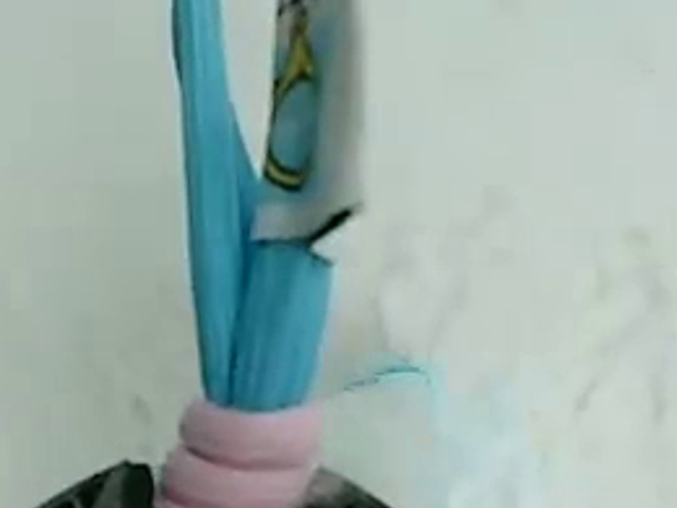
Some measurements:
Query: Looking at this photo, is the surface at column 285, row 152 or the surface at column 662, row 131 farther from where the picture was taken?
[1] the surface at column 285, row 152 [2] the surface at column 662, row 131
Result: 2
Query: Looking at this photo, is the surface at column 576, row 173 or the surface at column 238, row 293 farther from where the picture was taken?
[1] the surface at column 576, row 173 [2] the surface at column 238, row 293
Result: 1
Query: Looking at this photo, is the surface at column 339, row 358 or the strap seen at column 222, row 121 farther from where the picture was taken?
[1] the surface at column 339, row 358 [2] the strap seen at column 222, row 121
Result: 1
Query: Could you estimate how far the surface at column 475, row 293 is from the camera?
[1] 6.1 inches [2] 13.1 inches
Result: 2
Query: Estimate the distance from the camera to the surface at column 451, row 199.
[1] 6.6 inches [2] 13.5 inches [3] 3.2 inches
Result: 2
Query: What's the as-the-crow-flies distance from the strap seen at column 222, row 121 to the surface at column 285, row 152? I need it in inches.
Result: 0.4 inches
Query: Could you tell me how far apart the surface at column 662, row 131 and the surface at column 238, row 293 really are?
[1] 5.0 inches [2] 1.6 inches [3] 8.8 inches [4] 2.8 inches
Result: 3
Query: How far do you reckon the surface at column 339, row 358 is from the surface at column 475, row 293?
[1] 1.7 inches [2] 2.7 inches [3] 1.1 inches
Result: 1
